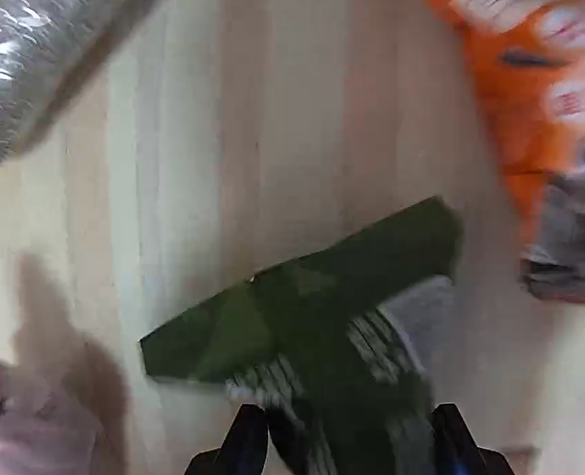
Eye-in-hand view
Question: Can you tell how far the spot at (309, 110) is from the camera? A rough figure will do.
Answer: About 92 millimeters.

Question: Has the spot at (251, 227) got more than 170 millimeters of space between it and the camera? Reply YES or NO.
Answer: NO.

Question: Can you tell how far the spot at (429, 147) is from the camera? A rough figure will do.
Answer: About 94 millimeters.

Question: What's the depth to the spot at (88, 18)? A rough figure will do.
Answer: About 83 millimeters.

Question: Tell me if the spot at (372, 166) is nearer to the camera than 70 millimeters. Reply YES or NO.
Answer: NO.

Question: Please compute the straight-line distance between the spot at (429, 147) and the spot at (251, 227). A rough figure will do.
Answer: About 45 millimeters.

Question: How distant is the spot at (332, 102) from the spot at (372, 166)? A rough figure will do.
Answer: About 17 millimeters.

